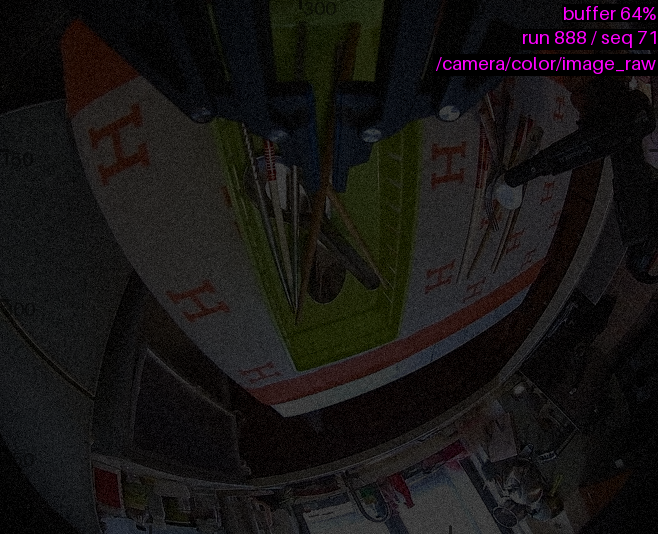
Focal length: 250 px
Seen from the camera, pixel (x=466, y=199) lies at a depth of 9.5 inches.
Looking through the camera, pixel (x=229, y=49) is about 1.7 inches away.
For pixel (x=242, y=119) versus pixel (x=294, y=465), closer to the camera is pixel (x=242, y=119).
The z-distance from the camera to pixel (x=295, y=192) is 6.3 inches.
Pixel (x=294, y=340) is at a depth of 10.3 inches.
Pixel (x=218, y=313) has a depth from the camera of 8.7 inches.
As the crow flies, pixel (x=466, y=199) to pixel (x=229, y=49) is 10.5 inches.
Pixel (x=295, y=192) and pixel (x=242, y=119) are 3.6 inches apart.
